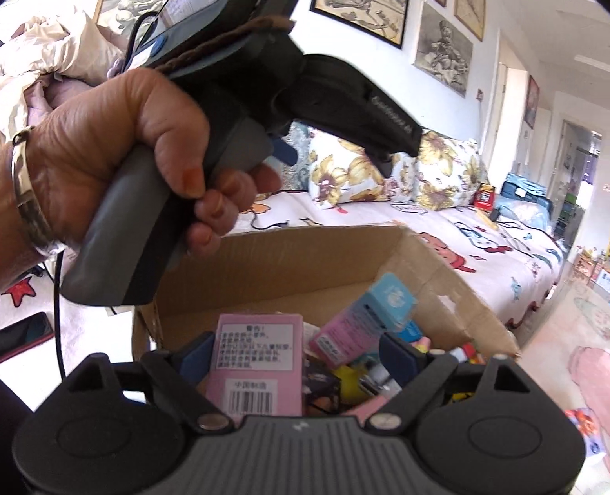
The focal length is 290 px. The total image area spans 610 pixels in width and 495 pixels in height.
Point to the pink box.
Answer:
[257, 369]

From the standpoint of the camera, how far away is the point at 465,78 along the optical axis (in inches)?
52.41

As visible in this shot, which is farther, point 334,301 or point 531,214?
point 531,214

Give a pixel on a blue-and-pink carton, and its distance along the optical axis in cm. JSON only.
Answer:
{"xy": [369, 318], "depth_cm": 17.7}

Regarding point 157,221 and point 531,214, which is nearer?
point 157,221

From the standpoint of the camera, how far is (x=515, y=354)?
19.8cm

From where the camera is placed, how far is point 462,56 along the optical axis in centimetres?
124.3

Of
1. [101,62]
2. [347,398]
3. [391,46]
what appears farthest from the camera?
[391,46]

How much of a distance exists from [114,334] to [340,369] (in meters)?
0.267

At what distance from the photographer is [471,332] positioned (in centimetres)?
24.6

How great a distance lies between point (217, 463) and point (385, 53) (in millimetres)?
1377

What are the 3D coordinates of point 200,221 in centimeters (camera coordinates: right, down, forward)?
(-4.1, -1.1, 11.1)

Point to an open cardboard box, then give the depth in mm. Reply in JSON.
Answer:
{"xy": [310, 267], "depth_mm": 280}

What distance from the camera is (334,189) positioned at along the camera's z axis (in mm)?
804

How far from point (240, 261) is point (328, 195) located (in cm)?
60.4

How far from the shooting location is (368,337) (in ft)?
0.594

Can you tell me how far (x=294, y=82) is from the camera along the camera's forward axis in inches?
3.95

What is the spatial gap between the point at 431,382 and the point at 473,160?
54.97 inches

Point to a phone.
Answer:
(20, 338)

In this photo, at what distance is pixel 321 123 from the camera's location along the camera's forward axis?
0.124 m

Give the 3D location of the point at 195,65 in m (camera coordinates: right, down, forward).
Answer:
(-0.035, -0.060, 0.078)
